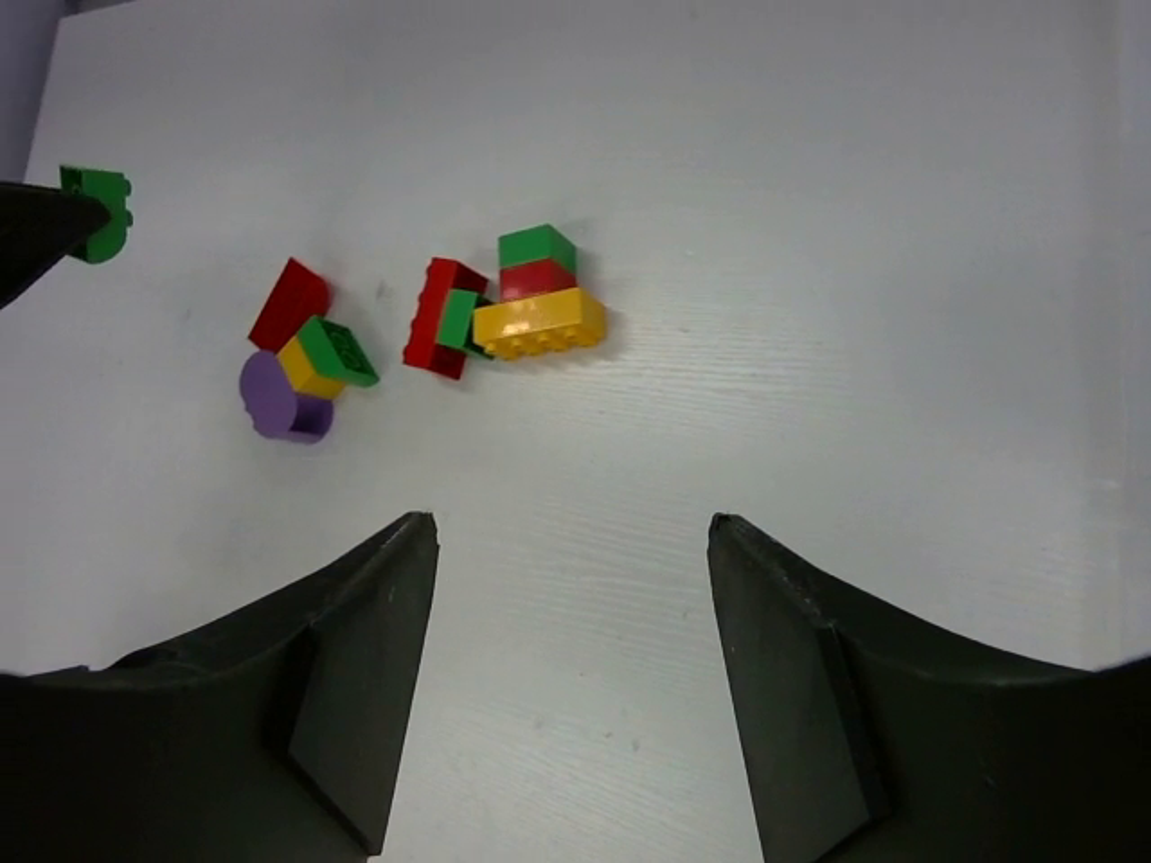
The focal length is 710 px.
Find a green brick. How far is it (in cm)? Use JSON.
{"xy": [536, 243], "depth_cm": 36.9}
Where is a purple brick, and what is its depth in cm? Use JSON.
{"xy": [285, 414], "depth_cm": 43.1}
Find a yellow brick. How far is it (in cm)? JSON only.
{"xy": [562, 319], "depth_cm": 35.4}
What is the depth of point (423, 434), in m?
0.422
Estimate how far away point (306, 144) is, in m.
0.503
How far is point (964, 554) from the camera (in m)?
0.291
